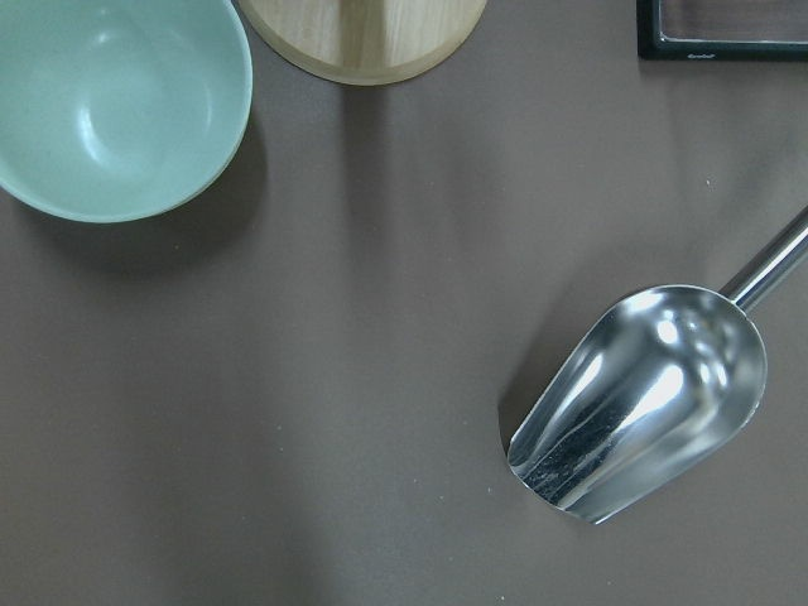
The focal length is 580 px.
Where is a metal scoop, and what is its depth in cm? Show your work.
Position in the image: (645, 403)
Edges: (632, 295), (724, 444)
Apparent size = √((724 - 632)² + (444 - 295)²) = 175 px
Physical size ≈ 9.9 cm
Distance from the camera = focal length × physical size / apparent size = 580 × 9.9 / 175 = 32.8 cm
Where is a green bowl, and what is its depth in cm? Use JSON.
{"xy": [114, 100], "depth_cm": 31.3}
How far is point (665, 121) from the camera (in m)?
0.349
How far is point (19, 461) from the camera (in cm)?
31.7
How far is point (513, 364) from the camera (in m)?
0.342
